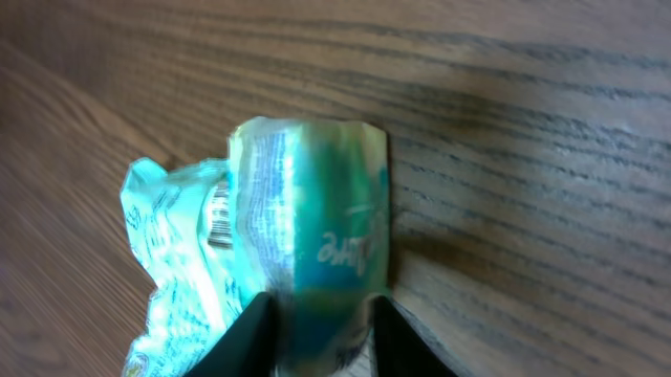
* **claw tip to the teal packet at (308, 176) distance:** 41 mm
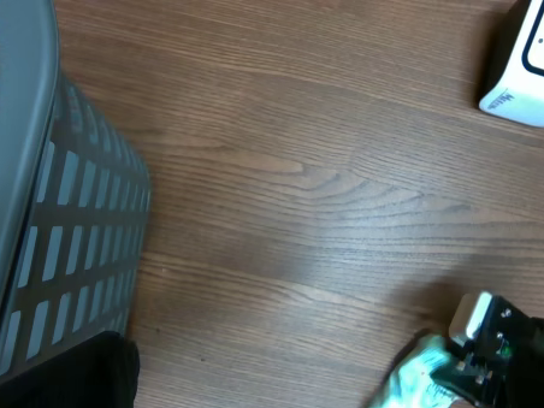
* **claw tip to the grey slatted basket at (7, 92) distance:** 135 mm
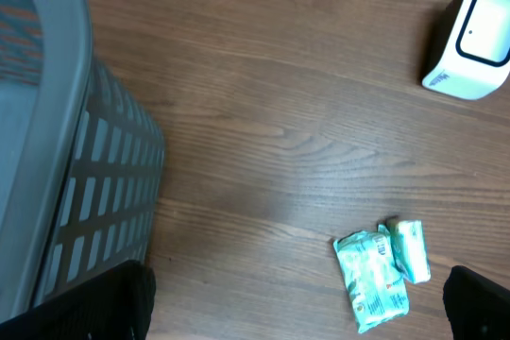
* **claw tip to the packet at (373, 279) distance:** 323 mm
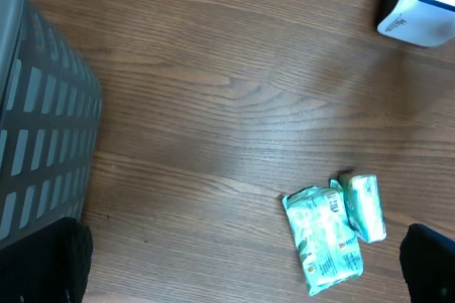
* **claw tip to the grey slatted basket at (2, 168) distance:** 144 mm
